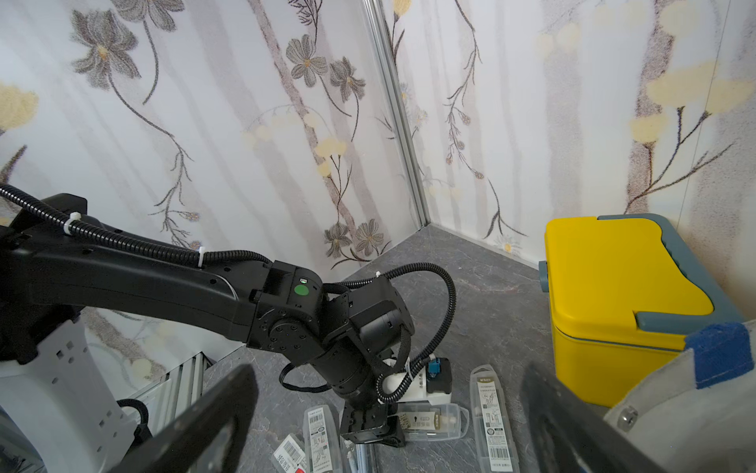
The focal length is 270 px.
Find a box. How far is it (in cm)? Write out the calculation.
Position in the image: (634, 293)
Opposite edges: (552, 332), (686, 245)
Size in pixels = √((686 − 552)² + (332 − 245)²) = 160 px
Real size ≈ 20.0 cm
Depth = focal length × real size ÷ size in pixels = 270 × 20.0 ÷ 160 = 33.8 cm
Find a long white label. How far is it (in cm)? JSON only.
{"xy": [489, 388], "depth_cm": 40.3}
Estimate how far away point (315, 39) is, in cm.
64.3
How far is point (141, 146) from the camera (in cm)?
53.9
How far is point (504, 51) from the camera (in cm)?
48.3
